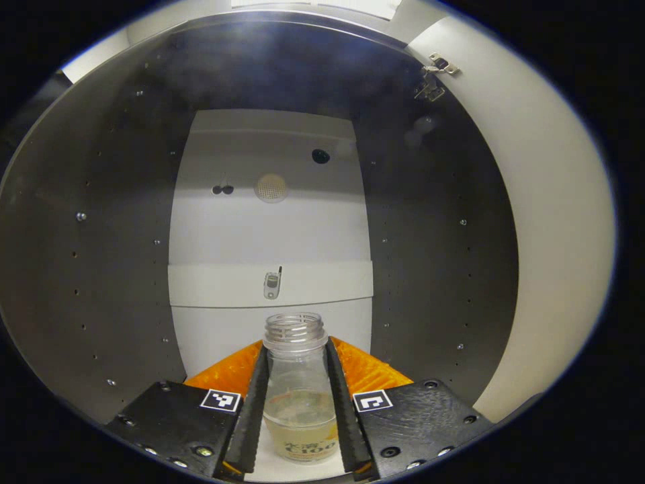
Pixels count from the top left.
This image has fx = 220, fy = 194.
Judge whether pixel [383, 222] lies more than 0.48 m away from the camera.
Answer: No
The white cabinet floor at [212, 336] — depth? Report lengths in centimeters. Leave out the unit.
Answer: 27.0
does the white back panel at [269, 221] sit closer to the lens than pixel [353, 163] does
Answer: Yes
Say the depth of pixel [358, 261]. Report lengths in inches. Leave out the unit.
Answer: 14.3
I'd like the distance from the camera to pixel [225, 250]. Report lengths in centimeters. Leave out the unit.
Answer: 29.6
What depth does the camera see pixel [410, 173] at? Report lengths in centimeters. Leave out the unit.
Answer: 26.2
